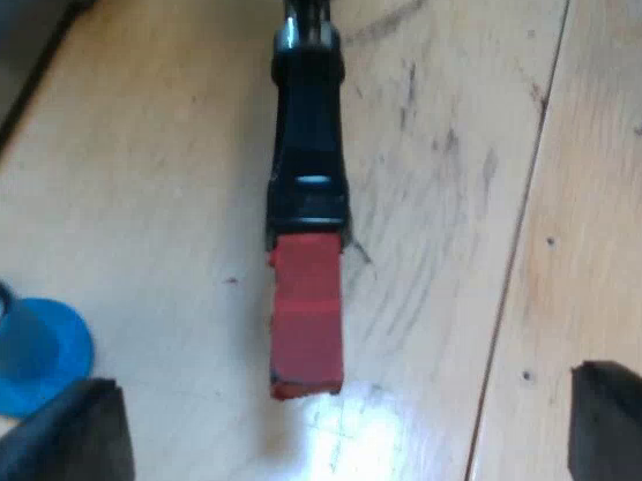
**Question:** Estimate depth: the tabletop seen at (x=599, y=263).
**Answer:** roughly 334 mm

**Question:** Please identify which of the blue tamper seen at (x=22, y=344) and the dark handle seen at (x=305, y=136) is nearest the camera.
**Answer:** the dark handle

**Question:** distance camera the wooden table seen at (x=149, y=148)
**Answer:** roughly 349 mm

